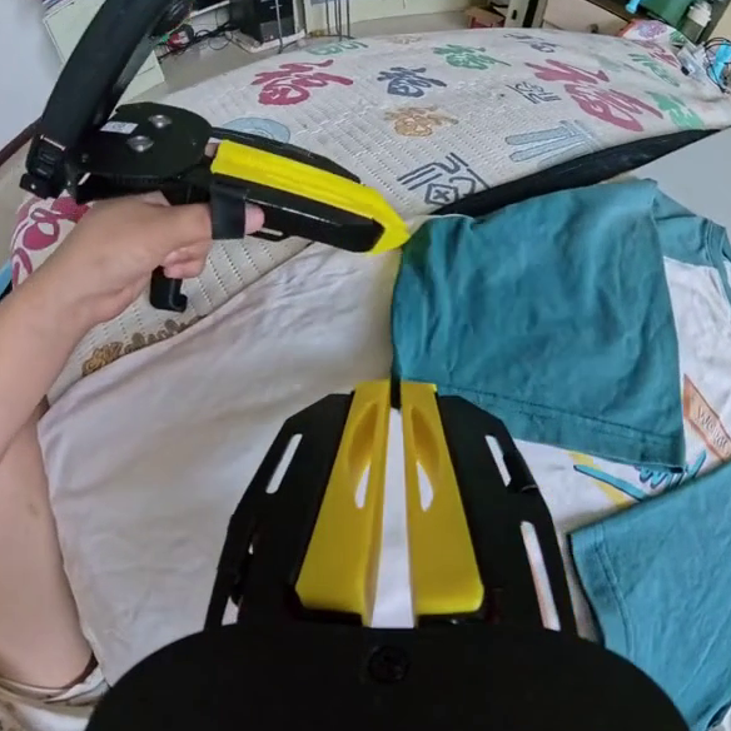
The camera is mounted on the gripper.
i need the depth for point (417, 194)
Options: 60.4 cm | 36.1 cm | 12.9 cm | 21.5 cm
36.1 cm
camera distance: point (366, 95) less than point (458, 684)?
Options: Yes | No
No
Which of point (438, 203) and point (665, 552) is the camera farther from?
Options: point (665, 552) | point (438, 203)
point (438, 203)
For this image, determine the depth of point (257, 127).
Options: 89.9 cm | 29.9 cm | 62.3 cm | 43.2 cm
43.2 cm
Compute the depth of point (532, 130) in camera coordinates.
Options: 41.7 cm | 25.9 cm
41.7 cm
